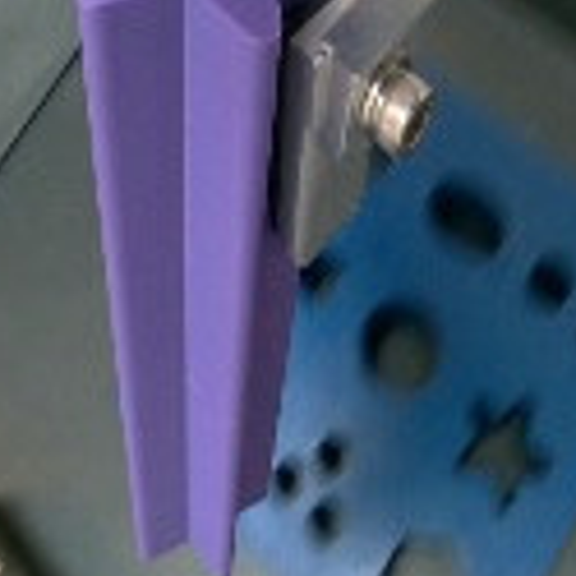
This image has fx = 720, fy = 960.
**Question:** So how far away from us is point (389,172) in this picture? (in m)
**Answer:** Roughly 0.426 m.

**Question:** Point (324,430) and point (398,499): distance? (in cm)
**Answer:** Roughly 4.7 cm.

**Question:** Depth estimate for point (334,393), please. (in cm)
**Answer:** Roughly 40.3 cm.

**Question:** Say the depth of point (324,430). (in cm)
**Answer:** Roughly 39.9 cm.

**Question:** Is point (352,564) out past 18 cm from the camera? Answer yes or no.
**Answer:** Yes.

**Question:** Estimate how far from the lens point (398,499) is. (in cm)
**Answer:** Roughly 38.4 cm.

